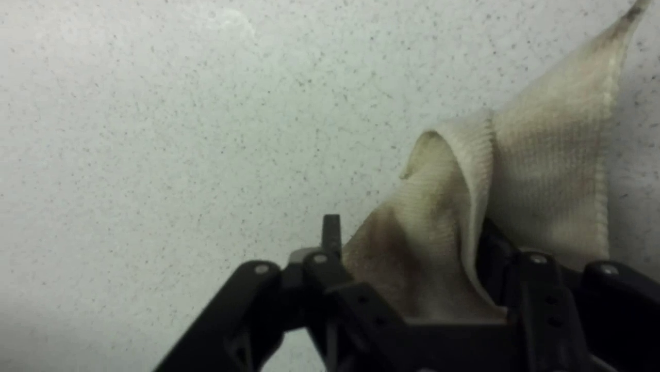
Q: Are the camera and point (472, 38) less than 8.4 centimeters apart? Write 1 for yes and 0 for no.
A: 0
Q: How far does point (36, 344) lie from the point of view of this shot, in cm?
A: I'd estimate 34.9 centimeters.
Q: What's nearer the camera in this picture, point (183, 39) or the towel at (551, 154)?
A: Should be the towel at (551, 154).
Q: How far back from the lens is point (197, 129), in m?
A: Depth: 0.235 meters.
